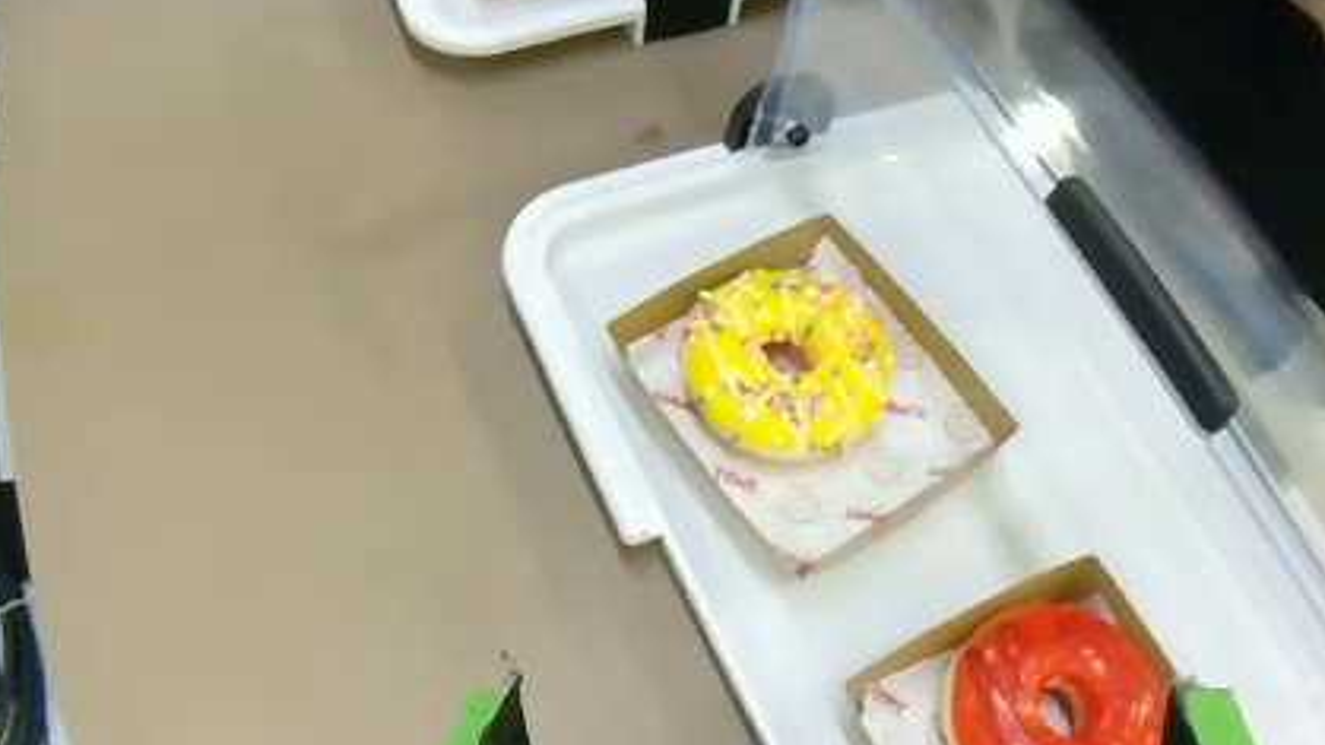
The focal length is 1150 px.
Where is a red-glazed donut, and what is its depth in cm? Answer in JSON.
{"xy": [1057, 654], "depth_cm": 45.2}
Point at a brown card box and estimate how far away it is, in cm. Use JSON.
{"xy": [1085, 578], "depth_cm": 48.1}
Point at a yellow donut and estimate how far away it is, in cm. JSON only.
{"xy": [781, 347], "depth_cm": 51.2}
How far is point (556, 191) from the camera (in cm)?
53.2
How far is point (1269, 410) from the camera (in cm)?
35.4
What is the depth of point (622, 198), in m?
0.54
